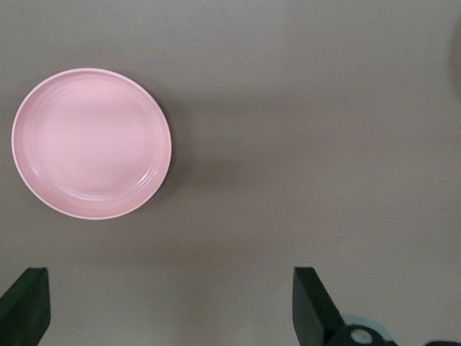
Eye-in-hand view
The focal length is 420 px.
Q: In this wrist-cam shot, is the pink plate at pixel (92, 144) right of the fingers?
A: no
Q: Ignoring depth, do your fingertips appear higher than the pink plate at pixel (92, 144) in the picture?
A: No.
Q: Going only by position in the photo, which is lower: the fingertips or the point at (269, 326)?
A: The point at (269, 326) is lower in the photo.
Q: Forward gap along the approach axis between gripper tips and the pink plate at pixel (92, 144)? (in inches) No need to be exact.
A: The pink plate at pixel (92, 144): 15 inches.
